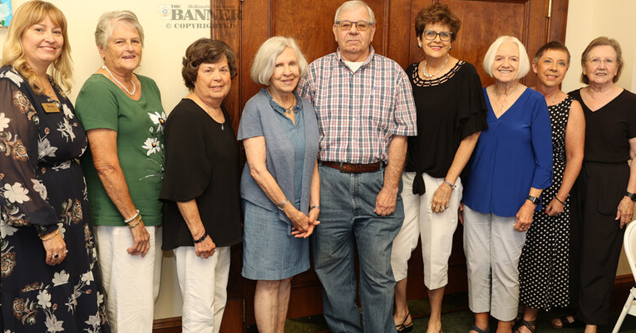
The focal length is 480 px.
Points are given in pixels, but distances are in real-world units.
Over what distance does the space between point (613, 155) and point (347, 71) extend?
59.8 inches

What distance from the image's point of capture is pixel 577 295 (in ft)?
9.09

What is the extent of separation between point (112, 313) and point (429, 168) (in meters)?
1.62

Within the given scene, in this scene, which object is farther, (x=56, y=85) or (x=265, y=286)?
(x=265, y=286)

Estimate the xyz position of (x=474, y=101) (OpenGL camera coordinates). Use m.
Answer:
(0.76, 0.32, -2.38)

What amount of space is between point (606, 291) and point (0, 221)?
115 inches

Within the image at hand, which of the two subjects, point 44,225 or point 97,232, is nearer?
point 44,225

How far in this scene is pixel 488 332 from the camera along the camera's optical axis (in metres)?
2.76

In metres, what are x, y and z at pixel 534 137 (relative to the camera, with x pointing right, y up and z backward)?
(1.08, 0.14, -2.42)

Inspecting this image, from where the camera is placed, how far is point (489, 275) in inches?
104

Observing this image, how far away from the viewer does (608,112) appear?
8.52 feet

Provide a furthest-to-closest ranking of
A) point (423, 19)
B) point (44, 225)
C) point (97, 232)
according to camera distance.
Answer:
point (423, 19), point (97, 232), point (44, 225)

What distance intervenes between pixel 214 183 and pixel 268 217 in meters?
0.31

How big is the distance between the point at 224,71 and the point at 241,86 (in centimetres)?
42

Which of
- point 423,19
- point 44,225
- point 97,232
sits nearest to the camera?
point 44,225

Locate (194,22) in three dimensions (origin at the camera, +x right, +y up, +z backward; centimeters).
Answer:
(-60, 70, -233)

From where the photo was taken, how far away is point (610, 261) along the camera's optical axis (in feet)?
8.75

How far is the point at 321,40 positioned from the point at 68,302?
1.74m

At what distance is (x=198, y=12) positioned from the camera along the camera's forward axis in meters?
2.33

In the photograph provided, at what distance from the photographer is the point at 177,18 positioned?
229cm

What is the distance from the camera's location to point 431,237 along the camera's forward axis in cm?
253

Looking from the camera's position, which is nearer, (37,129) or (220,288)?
(37,129)

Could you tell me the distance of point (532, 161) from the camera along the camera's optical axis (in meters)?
2.47
